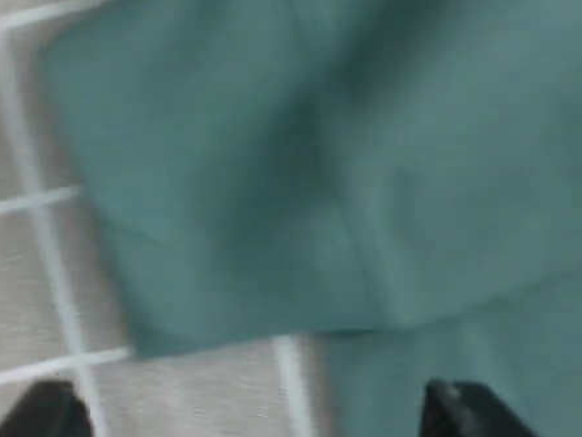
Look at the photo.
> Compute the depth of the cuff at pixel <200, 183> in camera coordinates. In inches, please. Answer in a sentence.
I'd say 10.1 inches.
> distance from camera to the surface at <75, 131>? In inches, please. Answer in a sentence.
It's about 9.7 inches away.
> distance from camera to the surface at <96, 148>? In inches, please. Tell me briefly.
Estimated at 9.9 inches.
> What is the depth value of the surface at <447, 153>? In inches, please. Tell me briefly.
Roughly 10.1 inches from the viewpoint.
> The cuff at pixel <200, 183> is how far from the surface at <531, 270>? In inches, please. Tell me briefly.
Approximately 3.0 inches.
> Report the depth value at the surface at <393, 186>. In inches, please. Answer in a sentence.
I'd say 10.2 inches.
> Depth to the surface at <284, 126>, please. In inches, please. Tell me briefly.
9.9 inches, roughly.
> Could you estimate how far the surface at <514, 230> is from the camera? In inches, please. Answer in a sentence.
The depth is 10.3 inches.
